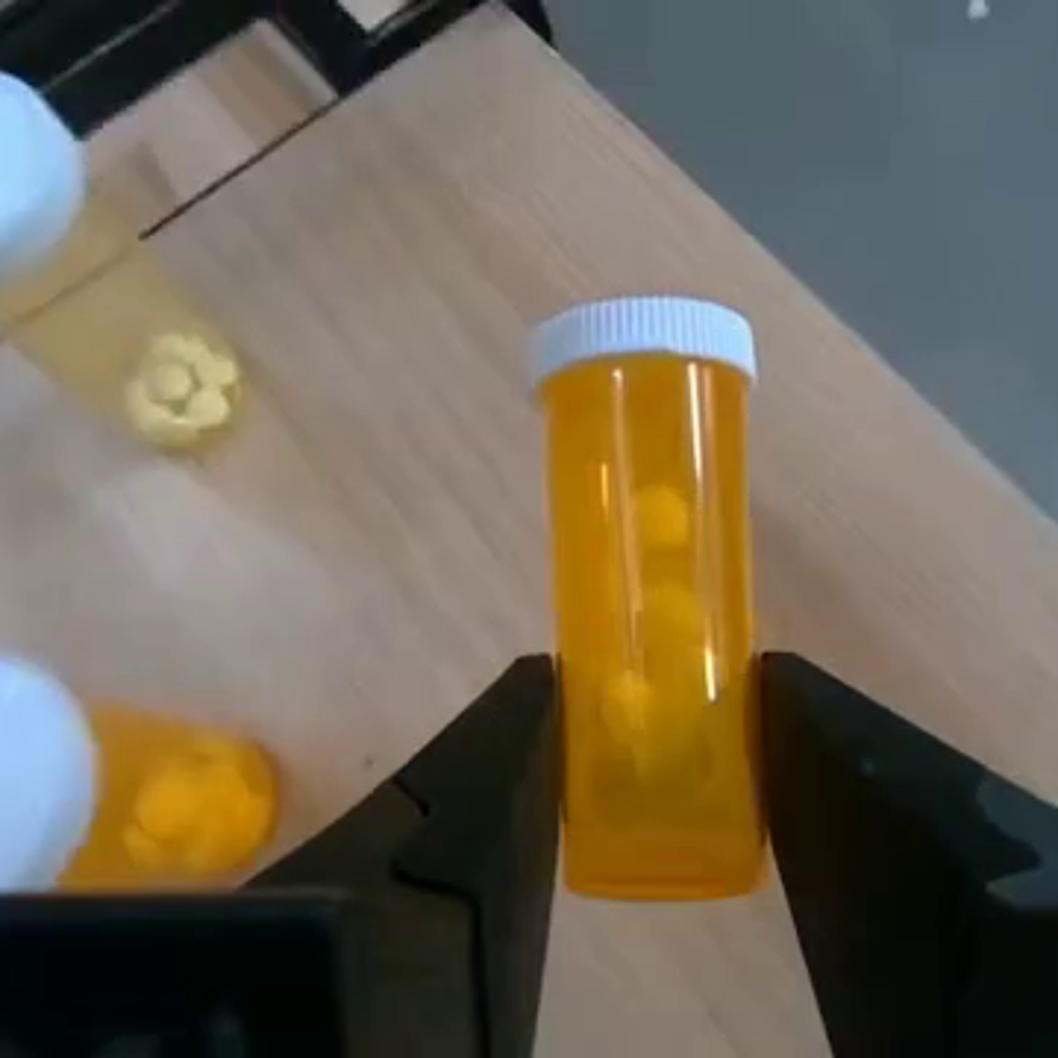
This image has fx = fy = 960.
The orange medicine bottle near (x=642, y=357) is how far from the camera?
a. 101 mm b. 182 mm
a
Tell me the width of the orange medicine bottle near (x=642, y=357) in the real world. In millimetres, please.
21 mm.
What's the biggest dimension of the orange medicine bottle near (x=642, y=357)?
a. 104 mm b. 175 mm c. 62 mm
c
